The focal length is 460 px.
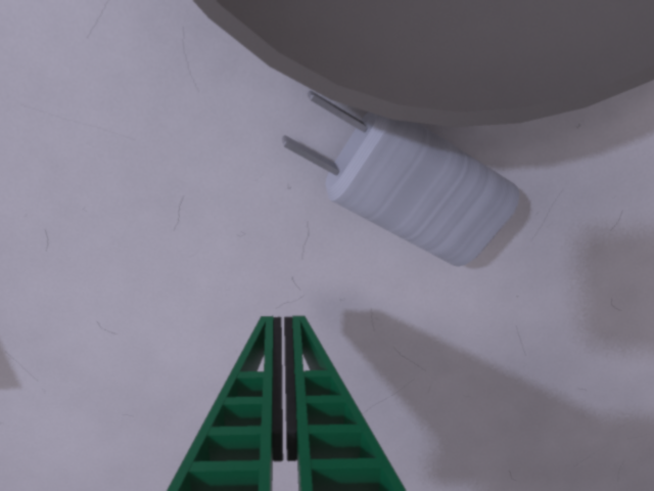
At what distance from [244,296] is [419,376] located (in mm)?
74

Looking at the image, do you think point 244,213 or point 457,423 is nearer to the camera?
point 244,213

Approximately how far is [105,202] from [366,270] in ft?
0.26

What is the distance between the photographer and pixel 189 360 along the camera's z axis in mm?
153

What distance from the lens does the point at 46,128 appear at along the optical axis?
0.366 feet

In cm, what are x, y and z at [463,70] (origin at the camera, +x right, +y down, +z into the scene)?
(2.9, -3.7, 10.0)

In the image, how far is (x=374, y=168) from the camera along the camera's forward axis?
0.11m

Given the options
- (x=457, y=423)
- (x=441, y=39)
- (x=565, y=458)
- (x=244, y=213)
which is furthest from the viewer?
(x=565, y=458)

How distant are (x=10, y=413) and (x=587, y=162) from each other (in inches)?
8.10

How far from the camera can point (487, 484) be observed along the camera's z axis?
0.687 ft

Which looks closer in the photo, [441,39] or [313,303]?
[441,39]

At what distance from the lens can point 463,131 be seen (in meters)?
0.13

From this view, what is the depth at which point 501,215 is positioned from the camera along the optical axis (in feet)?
0.41

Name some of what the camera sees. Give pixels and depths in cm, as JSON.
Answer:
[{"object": "plug", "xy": [415, 185], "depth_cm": 11.8}]

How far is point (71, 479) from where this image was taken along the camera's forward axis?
0.567ft

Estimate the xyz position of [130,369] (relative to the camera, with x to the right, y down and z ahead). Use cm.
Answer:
(-6.8, 4.3, 15.2)

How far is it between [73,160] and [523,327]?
0.507 ft

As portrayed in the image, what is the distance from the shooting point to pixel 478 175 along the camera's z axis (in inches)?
4.77
